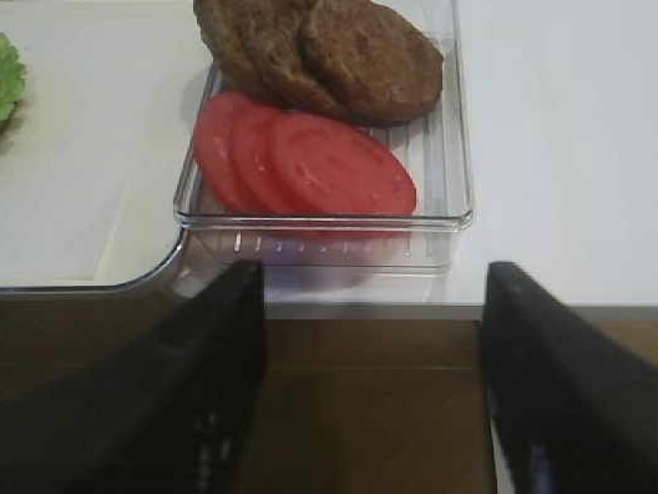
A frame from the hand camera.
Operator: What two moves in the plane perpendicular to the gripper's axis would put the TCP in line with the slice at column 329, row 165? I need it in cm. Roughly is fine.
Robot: It's 2 centimeters left and 3 centimeters down in the gripper's frame.
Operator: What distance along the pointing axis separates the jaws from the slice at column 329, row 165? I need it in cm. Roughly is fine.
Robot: Still 18 centimeters.
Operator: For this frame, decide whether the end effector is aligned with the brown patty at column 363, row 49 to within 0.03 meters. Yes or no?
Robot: yes
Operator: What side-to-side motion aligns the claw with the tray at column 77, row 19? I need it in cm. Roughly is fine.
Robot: It's 20 centimeters left.
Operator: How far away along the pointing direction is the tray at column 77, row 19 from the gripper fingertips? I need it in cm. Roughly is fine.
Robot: Roughly 34 centimeters.
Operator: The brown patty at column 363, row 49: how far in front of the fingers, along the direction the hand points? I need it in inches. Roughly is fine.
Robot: 10 inches.
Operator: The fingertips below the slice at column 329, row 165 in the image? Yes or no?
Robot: Yes.
